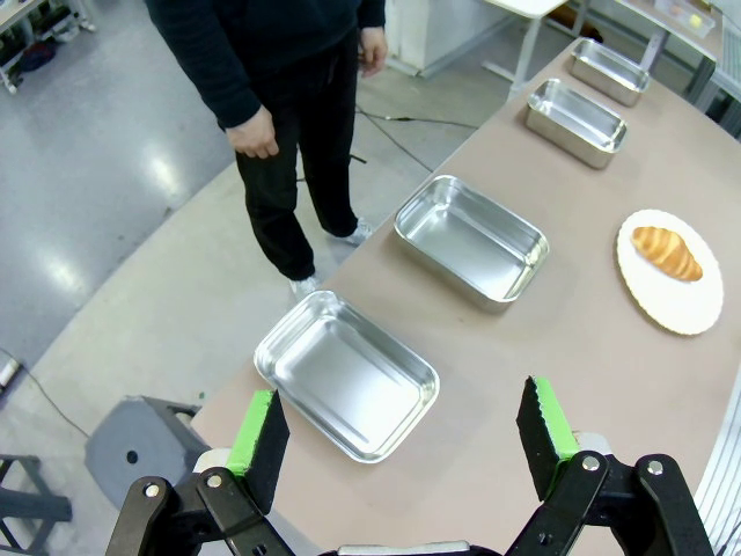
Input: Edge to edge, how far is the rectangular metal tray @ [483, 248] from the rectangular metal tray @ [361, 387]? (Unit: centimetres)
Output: 9.9
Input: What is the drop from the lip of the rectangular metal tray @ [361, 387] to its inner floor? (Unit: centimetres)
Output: 5.5
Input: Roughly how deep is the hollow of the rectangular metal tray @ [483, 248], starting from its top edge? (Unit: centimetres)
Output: 5.4
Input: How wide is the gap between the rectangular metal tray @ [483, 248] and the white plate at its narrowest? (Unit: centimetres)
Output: 13.6
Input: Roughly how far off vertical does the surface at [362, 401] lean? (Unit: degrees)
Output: 88
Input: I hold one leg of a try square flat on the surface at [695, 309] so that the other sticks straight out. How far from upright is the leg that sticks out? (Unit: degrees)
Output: 4
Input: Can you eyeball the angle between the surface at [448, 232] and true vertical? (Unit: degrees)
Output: 89
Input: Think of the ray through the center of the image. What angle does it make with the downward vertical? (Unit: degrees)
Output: 27
